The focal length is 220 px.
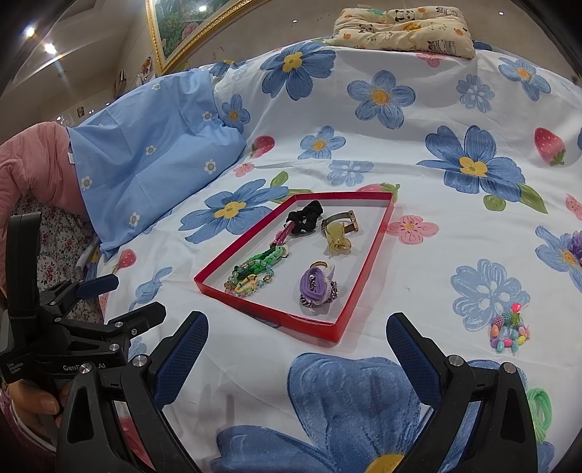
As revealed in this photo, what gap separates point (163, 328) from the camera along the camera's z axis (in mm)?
210

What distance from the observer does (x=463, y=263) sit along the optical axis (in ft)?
0.711

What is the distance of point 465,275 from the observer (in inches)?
7.97

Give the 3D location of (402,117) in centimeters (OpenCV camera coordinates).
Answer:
(27.1, -33.4, 44.8)

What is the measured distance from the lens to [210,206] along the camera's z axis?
568 millimetres

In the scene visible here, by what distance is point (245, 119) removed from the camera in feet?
2.374

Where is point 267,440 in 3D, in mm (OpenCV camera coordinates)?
(-20, 142, 121)

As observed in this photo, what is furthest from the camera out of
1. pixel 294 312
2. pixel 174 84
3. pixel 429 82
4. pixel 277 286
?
pixel 174 84

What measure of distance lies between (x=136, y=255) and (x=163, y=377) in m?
0.526

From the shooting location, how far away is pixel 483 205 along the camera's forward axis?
0.917ft

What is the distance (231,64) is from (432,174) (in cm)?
99.4

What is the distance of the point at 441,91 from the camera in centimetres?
36.8

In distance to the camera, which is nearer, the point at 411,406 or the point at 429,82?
the point at 411,406

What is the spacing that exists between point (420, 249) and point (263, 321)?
21.2cm

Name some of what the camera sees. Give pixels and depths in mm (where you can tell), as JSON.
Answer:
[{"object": "shallow red tray", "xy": [358, 273]}, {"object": "green hair tie", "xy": [538, 404]}, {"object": "light blue pillow", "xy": [152, 149], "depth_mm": 682}, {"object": "green braided bracelet", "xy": [260, 260]}, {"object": "pink cloth", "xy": [33, 159]}, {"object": "black scrunchie", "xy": [305, 216], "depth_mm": 395}]

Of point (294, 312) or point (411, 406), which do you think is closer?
point (411, 406)

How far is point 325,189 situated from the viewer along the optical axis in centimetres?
49.5

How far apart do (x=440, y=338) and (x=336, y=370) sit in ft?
0.341
